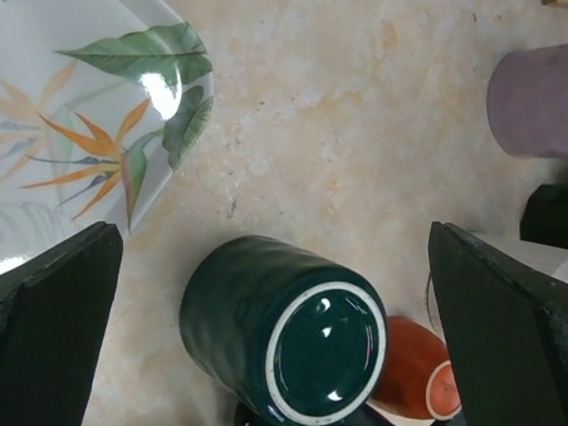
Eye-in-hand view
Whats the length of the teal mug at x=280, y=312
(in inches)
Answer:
4.5 inches
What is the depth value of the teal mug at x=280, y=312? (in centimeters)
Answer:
24.5 centimeters
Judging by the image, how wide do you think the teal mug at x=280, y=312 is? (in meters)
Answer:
0.076 meters
